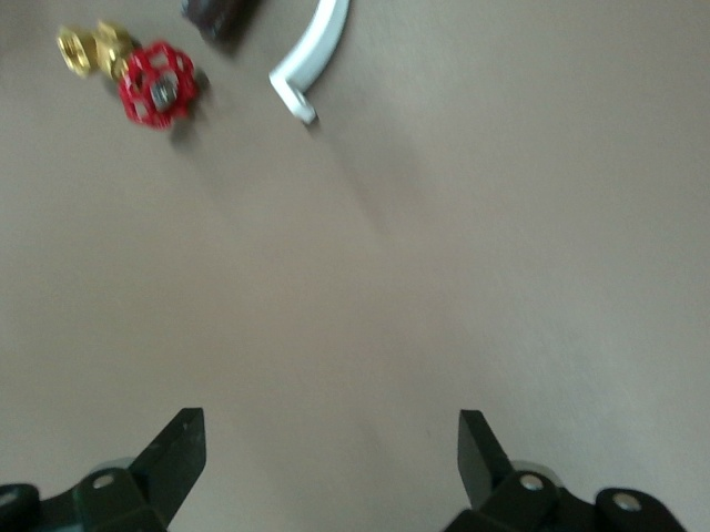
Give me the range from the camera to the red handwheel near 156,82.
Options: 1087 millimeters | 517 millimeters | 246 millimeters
246 millimeters
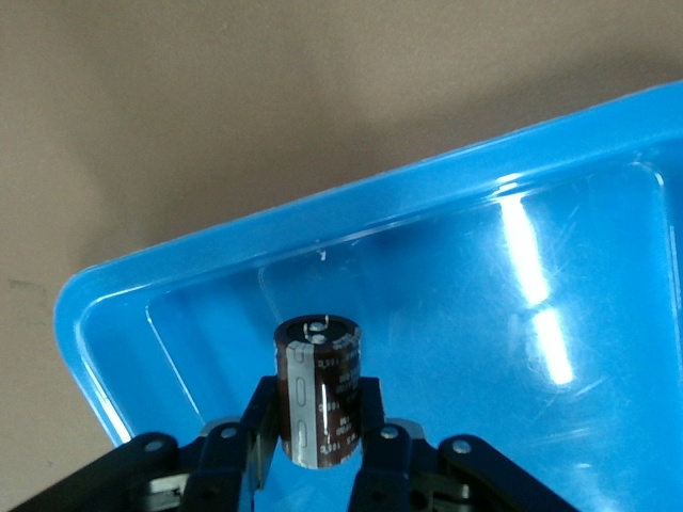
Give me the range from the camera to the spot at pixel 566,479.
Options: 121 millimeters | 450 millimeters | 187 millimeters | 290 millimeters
187 millimeters
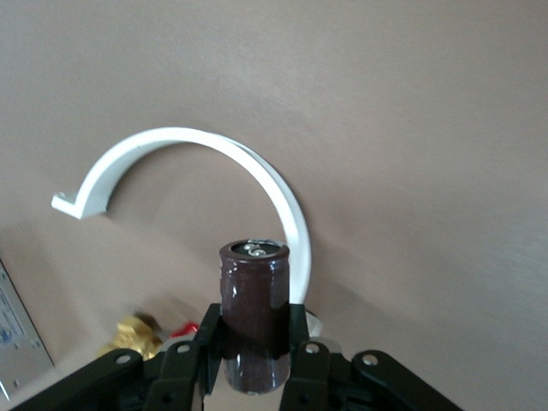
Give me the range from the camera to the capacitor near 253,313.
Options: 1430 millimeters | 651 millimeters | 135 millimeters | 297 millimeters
135 millimeters
